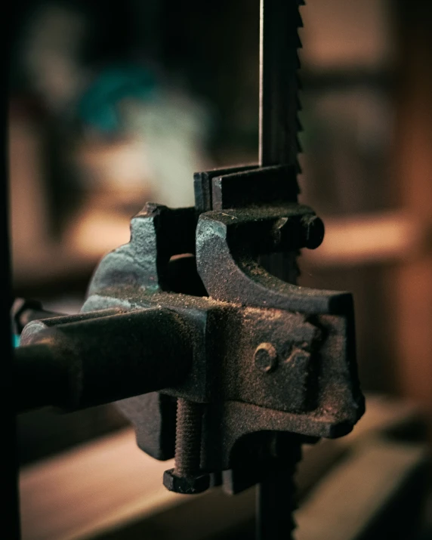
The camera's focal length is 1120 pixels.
| range to the bolt located at (187, 452) | 18.0 inches. |
| the surface at (187, 320) to the surface at (285, 39) straight line | 5.6 inches. |
| the cylindrical metal rod located at (100, 358) z-depth | 16.0 inches. |
| 3D dist the cylindrical metal rod located at (100, 358) to the bolt located at (187, 452) | 2.9 inches. |
| more remote of the surface at (285, 39) and the surface at (258, 351) | The surface at (285, 39). |
| depth at the surface at (188, 328) | 17.2 inches. |
